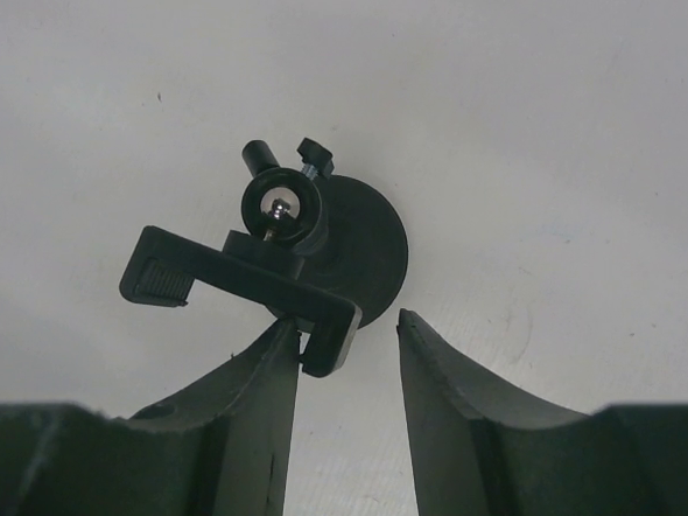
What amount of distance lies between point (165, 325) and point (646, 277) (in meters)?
0.344

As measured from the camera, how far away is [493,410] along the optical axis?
71 millimetres

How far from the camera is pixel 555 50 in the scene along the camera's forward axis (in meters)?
0.335

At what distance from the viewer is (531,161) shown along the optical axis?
327mm

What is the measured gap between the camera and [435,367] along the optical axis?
96 mm

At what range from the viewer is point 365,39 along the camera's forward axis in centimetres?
34.4

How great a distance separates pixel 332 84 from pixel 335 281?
0.148 m

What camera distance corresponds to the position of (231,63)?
0.348 m

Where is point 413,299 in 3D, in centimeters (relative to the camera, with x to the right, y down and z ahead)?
(4.9, 2.9, 32.1)

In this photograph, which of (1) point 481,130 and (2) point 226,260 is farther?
(1) point 481,130

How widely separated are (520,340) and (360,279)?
0.120 metres

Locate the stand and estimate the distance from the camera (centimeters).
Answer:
(363, 244), 31.6 centimeters

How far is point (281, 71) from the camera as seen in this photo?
34.5 centimetres

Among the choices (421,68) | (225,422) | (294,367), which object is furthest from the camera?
(421,68)

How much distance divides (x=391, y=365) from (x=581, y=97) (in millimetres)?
239

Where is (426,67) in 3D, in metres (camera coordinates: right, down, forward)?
(0.061, -0.142, 0.339)

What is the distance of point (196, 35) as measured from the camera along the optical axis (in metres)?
0.352

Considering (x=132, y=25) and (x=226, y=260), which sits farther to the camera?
(x=132, y=25)
